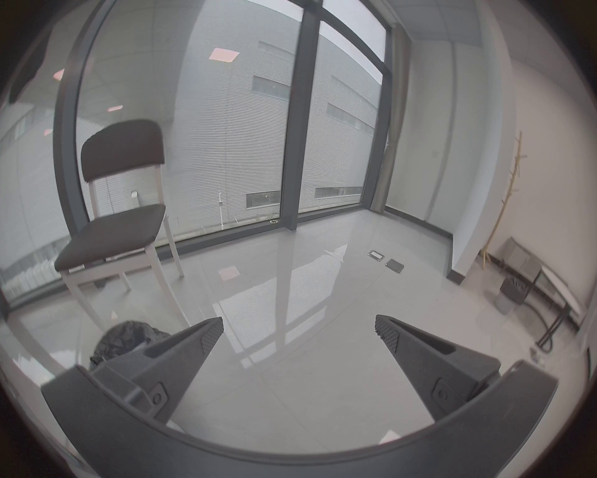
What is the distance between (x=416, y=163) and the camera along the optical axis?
149.5 cm

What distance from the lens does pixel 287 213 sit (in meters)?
1.323

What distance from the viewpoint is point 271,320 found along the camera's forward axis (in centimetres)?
61.5

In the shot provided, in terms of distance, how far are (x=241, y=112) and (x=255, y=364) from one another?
1.298 meters

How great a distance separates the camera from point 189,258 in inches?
36.37

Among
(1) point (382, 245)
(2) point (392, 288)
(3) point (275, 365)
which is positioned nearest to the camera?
(3) point (275, 365)

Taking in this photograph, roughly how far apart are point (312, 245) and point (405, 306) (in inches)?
27.88

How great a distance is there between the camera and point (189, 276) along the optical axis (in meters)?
0.784

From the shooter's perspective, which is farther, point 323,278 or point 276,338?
point 323,278

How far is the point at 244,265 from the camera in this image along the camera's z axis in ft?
2.989

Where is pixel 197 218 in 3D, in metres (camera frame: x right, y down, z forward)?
(-0.665, -0.139, 0.974)

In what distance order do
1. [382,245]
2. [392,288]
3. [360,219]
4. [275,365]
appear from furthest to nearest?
[360,219], [382,245], [392,288], [275,365]

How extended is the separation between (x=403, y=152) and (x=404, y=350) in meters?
2.226

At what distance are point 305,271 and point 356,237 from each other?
0.631 m

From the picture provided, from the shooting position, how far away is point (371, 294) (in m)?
0.756

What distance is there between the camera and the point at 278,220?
134.1 cm

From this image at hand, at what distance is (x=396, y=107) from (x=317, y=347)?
2289 mm

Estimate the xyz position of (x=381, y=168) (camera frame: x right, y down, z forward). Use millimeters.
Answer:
(1031, -849, 1705)

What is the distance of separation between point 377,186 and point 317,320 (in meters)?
1.798

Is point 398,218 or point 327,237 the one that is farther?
point 398,218

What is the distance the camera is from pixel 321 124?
1.177 meters

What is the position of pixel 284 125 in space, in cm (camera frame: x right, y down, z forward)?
(-8.8, -84.3, 104.2)

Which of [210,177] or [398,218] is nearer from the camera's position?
[210,177]
